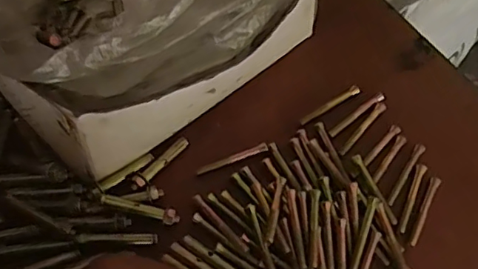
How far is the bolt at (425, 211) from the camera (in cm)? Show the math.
Endpoints: (436, 177), (412, 247)
Physical span ≈ 4.6 cm
Span in the image = √((436 - 412)² + (247 - 177)²) = 74 px
Focal length ≈ 550 px
Distance from the camera = focal length · physical span / span in the image = 550 · 4.6 / 74 = 34.2 cm
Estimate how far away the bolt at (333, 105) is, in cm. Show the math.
Endpoints: (300, 123), (359, 88)
Physical span ≈ 4.6 cm
Span in the image = √((359 - 300)² + (123 - 88)²) = 69 px
Distance from the camera = focal length · physical span / span in the image = 550 · 4.6 / 69 = 36.7 cm
